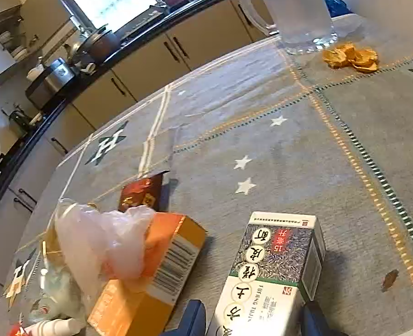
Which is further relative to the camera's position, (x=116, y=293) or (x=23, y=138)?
(x=23, y=138)

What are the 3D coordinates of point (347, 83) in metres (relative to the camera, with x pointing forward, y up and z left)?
(0.249, 0.092, -0.135)

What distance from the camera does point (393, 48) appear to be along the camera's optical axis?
0.872ft

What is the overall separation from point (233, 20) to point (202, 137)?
4.120 feet

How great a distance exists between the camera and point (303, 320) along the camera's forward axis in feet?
0.315

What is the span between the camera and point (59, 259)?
0.215 meters

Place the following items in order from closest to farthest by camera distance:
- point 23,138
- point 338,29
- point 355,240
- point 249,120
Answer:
point 355,240, point 249,120, point 338,29, point 23,138

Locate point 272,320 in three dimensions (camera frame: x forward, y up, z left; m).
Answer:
(0.094, -0.058, -0.025)

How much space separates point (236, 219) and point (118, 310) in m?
0.103

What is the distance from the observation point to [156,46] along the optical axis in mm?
1421

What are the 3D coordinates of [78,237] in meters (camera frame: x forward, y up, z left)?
(0.141, -0.034, 0.071)

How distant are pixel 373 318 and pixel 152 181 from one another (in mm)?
204

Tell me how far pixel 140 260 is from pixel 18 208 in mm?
1190

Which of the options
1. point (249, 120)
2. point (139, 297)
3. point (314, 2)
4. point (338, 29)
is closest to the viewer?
point (139, 297)

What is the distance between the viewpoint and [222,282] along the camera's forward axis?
0.162 metres

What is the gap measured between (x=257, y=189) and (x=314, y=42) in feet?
0.867

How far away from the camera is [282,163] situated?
21.1 cm

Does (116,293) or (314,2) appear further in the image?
(314,2)

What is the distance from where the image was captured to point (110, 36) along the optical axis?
1737 mm

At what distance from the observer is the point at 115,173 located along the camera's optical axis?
0.374 metres

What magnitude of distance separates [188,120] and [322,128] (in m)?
0.184

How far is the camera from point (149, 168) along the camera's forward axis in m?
0.322
